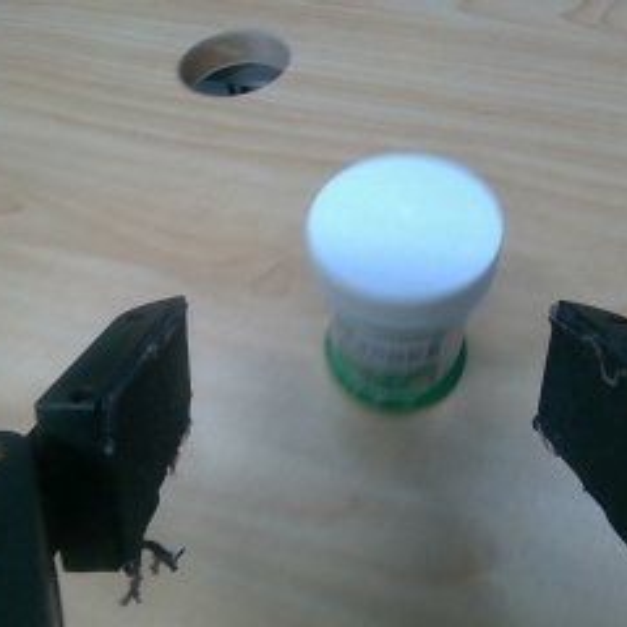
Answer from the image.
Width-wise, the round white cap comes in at 0.038 meters.
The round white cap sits 0.117 meters from the camera.
